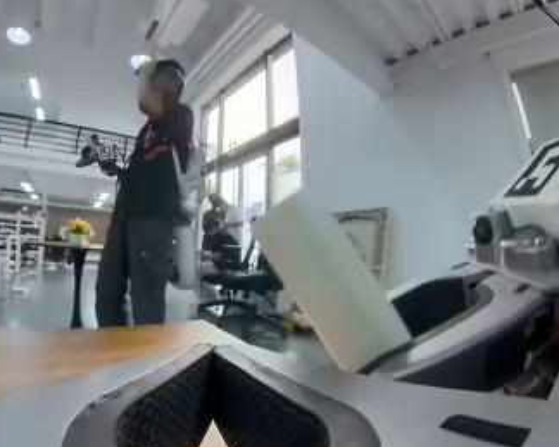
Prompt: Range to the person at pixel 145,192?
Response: 111.6 cm

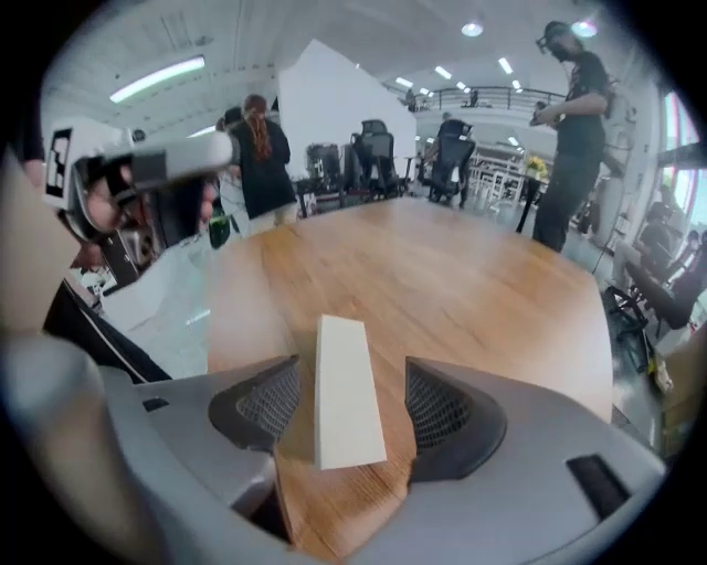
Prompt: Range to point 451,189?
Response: 170.4 cm

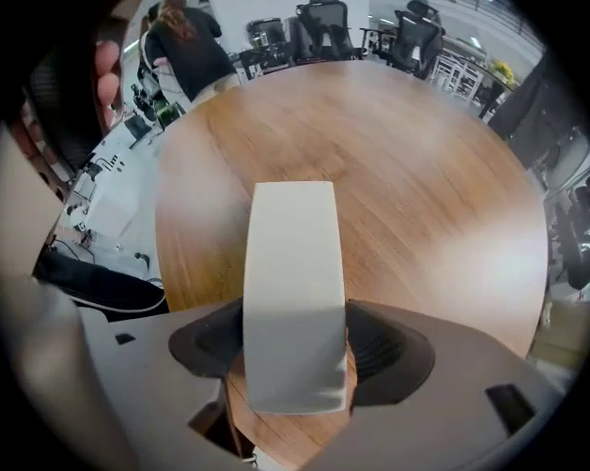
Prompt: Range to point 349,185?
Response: 13.0 cm

